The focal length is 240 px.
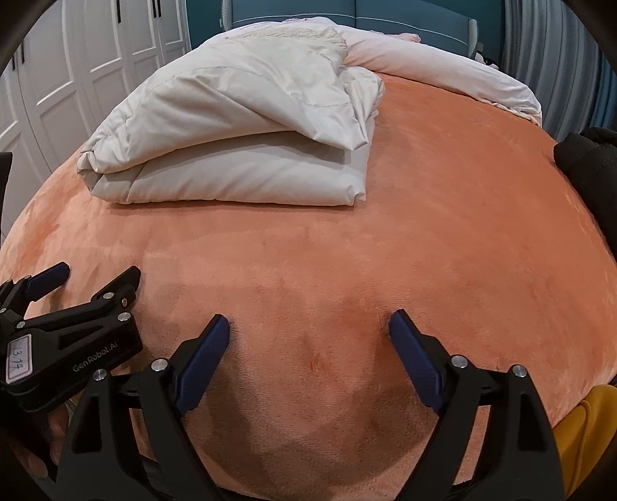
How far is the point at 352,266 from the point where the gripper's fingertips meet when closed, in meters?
0.04

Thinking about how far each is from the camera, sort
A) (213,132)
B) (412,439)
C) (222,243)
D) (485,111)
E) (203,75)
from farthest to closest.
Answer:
(485,111), (222,243), (213,132), (203,75), (412,439)

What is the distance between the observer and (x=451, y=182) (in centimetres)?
19.4

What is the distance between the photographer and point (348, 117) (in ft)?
0.43

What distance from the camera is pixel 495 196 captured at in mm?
184

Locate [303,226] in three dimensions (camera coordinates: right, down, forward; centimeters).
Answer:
(-0.4, -1.6, 15.6)

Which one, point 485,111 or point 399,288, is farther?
point 485,111

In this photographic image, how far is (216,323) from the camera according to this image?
0.326 feet

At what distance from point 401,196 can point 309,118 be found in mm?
95

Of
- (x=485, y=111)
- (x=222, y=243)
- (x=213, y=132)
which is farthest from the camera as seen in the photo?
(x=485, y=111)

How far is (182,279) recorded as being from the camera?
5.16 inches

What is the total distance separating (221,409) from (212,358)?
2.8 cm

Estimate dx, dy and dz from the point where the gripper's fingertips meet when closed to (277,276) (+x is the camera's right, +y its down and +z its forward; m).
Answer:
(-0.019, -0.022, 0.003)

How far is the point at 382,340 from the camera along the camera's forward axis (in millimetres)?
108

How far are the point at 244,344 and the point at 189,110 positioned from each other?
0.452ft

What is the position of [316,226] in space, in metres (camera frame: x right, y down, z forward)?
(0.005, -0.016, 0.156)

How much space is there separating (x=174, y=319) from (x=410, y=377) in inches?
4.87

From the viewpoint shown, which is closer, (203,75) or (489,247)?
(203,75)

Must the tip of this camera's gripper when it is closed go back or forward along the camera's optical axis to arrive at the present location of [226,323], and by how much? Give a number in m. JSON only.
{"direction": "back", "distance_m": 0.022}

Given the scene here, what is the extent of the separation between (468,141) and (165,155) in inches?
14.83

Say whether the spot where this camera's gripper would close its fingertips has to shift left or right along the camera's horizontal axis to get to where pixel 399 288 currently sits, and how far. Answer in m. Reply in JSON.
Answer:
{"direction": "right", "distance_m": 0.050}

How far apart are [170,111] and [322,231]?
0.420 feet

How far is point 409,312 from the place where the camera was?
0.383 ft

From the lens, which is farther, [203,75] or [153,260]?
[153,260]

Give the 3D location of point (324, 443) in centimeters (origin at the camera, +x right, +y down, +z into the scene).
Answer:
(0.7, 8.4, 7.8)

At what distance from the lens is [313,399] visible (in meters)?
0.09

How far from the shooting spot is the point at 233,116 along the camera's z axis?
11.9 centimetres
